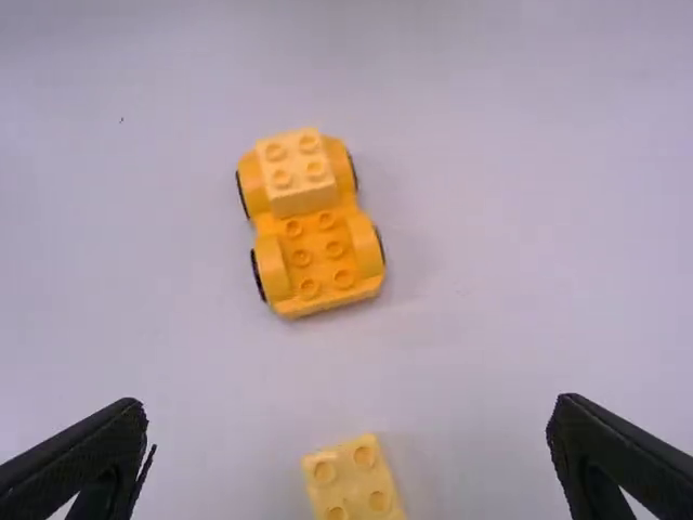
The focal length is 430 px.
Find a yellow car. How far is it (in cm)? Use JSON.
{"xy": [316, 255], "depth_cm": 20.2}
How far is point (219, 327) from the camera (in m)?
0.210
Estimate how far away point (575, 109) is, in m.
0.269
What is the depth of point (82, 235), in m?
0.232
